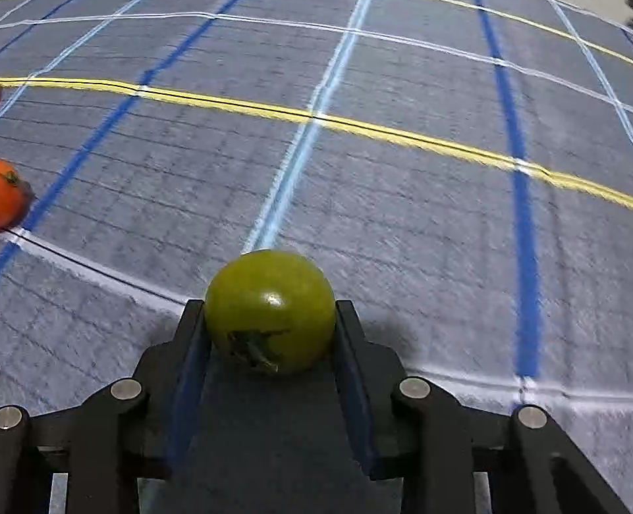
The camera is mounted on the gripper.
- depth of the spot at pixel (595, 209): 16.4cm.
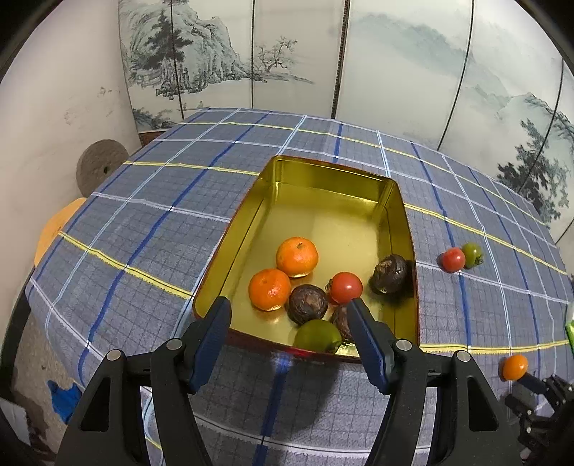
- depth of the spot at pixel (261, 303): 18.1cm.
